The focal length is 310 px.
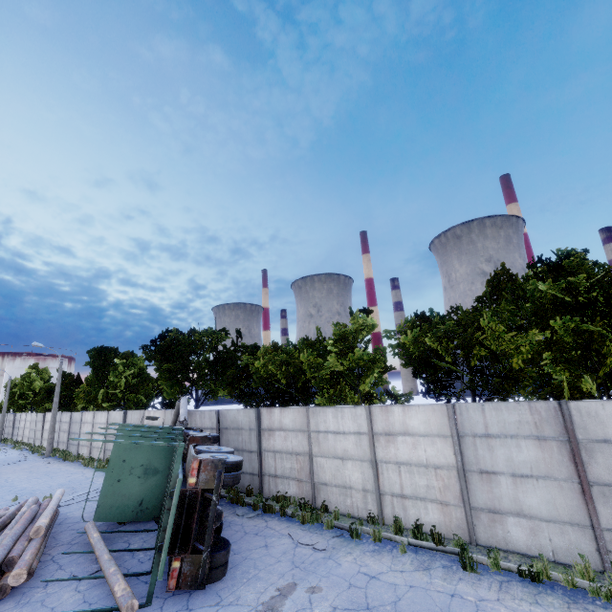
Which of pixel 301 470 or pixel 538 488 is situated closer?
pixel 538 488

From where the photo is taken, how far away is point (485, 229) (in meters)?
78.9

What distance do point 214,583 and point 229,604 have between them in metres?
0.99

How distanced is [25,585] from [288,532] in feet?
23.1

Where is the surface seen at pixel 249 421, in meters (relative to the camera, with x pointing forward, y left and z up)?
(14.44, 2.68, -5.44)

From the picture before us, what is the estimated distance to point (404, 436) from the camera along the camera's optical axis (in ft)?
33.1

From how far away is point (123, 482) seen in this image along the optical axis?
1146 cm

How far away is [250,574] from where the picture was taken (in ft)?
25.7

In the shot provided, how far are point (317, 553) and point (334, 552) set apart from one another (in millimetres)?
458

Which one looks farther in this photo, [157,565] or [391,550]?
[391,550]

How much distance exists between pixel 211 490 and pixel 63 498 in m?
12.7

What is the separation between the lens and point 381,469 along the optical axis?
10398 millimetres

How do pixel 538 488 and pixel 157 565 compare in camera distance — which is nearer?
pixel 157 565

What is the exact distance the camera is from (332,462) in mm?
11523

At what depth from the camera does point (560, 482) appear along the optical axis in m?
7.70

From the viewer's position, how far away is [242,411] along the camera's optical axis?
14797 millimetres

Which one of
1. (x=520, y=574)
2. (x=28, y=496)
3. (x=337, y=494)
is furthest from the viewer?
(x=28, y=496)

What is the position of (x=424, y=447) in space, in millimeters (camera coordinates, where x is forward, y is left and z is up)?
(9672, -3733, -4458)

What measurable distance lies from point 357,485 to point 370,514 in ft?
3.10

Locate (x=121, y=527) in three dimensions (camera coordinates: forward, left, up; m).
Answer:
(11.09, 6.67, -8.02)

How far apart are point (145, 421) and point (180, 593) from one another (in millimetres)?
15737

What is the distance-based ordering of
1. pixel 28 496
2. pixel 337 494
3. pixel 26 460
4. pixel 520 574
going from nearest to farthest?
pixel 520 574, pixel 337 494, pixel 28 496, pixel 26 460

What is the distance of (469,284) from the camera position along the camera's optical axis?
7894 cm
